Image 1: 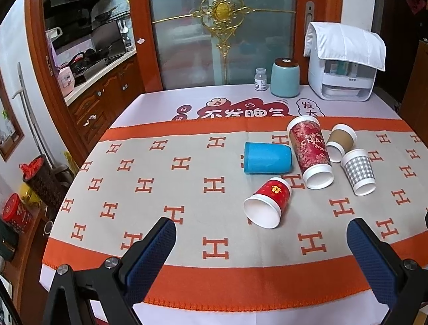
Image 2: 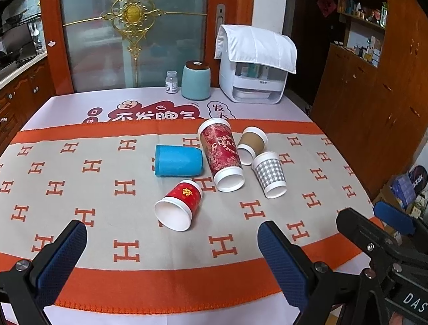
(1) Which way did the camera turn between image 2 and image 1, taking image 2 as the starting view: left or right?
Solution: Left
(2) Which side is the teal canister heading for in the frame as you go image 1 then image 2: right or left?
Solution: Left
